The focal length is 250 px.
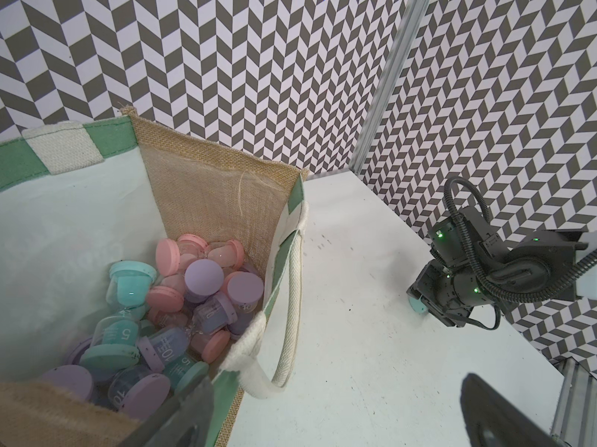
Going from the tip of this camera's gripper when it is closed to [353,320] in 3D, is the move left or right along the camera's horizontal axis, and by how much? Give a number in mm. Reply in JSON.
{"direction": "right", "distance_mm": 95}

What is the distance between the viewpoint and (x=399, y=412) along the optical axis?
14.05 inches

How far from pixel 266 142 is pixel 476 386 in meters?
0.584

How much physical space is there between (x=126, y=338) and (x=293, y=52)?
1.684ft

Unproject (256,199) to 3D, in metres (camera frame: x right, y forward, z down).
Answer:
(-0.050, 0.319, -0.027)

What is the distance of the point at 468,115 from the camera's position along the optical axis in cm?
54.9

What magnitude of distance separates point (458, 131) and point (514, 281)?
439mm

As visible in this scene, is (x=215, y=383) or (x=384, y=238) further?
(x=384, y=238)

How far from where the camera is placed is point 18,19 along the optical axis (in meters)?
0.304

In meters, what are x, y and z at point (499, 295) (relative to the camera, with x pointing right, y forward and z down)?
(0.232, 0.268, 0.078)

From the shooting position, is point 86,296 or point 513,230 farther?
point 513,230

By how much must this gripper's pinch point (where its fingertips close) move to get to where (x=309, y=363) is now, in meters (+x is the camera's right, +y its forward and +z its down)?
(0.010, 0.286, 0.149)

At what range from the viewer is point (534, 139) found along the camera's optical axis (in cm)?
46.6

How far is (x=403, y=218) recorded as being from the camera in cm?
74.4

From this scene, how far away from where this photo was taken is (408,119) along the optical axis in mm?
661

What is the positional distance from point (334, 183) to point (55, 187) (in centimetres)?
59.8

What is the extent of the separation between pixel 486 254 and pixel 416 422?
0.861ft

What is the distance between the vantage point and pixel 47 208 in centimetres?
24.0

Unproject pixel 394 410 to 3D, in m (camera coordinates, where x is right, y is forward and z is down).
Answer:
(0.145, 0.357, 0.265)

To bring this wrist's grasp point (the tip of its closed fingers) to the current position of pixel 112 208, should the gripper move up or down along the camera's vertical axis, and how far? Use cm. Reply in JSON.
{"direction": "up", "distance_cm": 6.9}

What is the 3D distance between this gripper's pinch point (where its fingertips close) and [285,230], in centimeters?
17.2

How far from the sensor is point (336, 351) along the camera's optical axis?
401 mm

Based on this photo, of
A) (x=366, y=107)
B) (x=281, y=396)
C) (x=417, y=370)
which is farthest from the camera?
(x=366, y=107)

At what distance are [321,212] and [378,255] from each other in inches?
6.64

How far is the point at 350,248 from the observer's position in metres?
0.567

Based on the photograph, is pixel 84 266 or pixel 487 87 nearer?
pixel 84 266

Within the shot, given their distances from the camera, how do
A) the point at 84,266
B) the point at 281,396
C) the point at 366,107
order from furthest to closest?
the point at 366,107 > the point at 281,396 > the point at 84,266
